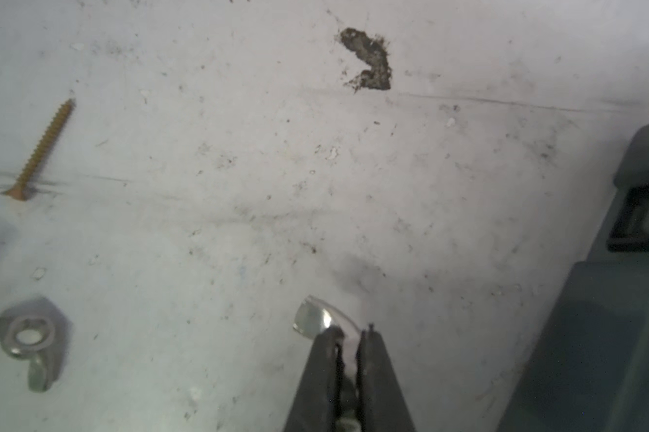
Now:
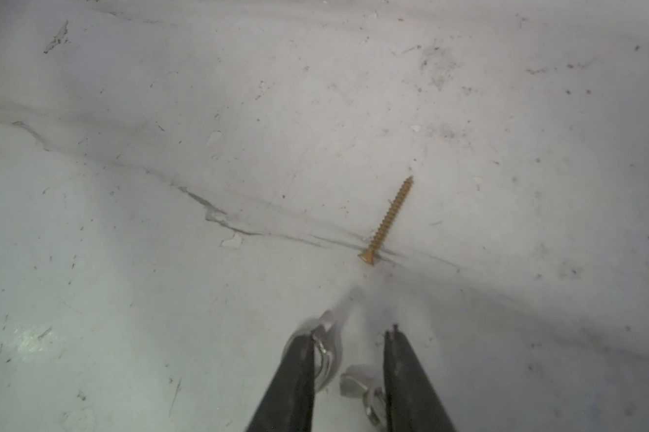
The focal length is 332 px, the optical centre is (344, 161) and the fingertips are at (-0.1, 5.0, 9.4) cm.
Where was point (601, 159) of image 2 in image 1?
[256, 60]
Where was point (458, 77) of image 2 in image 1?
out of view
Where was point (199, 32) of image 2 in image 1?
out of view
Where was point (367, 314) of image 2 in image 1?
[23, 253]
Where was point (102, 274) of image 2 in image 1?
out of view
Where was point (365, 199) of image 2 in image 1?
[17, 131]
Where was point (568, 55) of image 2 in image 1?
out of view
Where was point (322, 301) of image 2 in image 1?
out of view
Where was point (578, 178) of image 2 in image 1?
[236, 79]
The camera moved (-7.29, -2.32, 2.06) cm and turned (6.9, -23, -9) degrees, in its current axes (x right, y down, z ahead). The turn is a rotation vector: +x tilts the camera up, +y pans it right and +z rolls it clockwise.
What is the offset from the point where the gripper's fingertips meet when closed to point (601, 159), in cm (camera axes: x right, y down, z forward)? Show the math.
In image 1: (256, 60)
Lens distortion: small
Without the rotation = (256, 60) rotated by (-6.9, 23, 9) degrees = (405, 102)
Disparity in x = 405 − 601 = -196 px
Pixels from centre = 405 − 344 = 61 px
Depth = (focal length × move right − pixels from centre × move ahead) / disparity = (332 × (-7.29) − 61 × 2.06) / (-196) = (-2420.28 − 125.66) / (-196) = -2545.94 / (-196) = 13.0 cm
Right of the camera = (x − centre x) × depth / focal length = (601 − 344) × 13.0 / 332 = 10.1 cm
Down from the camera = (y − centre y) × depth / focal length = (159 − 161) × 13.0 / 332 = -0.1 cm
Offset = (right, down, depth) − fingertips = (10.1, -0.1, 13.0) − (-0.1, 5.0, 9.4) = (10.2, -5.1, 3.6) cm
Between the fingers? no
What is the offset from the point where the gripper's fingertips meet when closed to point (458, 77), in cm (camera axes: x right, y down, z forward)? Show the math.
In image 1: out of view, so can't triangulate
Depth by eye ≈ 15.5 cm
Right of the camera ≈ 5.4 cm
Down from the camera ≈ -3.7 cm
Offset = (right, down, depth) − fingertips = (5.4, -3.7, 15.5) − (-0.1, 5.0, 9.4) = (5.5, -8.7, 6.1) cm
Between the fingers? no
